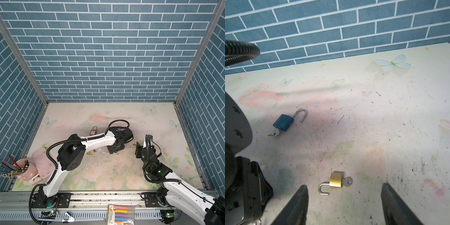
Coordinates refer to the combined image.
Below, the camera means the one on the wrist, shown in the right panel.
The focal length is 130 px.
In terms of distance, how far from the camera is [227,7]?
0.46 m

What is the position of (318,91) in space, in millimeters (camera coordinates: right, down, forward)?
(-56, -59, 393)

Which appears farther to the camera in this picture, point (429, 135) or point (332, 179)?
point (429, 135)

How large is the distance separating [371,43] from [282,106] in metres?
0.39

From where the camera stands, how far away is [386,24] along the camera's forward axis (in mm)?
453

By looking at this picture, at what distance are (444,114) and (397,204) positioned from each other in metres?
0.28

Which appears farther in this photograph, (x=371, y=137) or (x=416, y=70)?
(x=416, y=70)

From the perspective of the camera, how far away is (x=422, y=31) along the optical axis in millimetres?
459

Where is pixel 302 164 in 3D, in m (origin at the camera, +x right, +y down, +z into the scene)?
(-0.067, 0.096, 0.247)

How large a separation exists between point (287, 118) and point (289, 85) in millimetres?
165

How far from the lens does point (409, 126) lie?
0.26m

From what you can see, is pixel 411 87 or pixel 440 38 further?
pixel 440 38

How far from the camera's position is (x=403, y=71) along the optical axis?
0.38 metres

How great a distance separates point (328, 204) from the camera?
19.5 centimetres

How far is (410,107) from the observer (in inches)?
11.40

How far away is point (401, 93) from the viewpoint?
0.33 metres

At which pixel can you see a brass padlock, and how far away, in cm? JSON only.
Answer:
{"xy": [336, 180], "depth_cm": 20.7}

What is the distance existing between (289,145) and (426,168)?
26.7 cm
